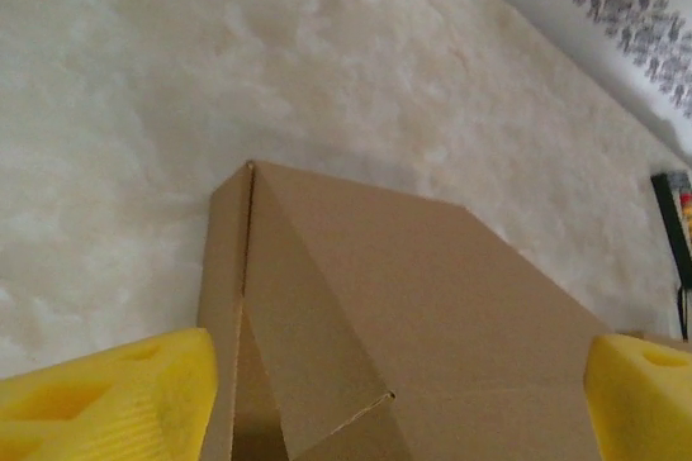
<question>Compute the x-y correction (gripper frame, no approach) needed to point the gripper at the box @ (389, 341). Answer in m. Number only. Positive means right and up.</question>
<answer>-0.003, -0.035</answer>
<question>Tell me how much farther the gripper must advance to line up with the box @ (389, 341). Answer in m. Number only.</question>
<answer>0.039</answer>
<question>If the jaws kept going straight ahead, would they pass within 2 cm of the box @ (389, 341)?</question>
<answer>No</answer>
